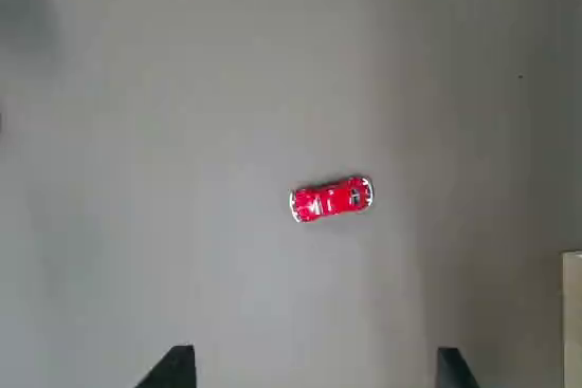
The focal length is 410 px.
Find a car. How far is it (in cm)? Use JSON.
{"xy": [330, 198], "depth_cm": 57.8}
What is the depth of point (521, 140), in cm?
58.4
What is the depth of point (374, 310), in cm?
63.5
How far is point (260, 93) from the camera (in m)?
0.573
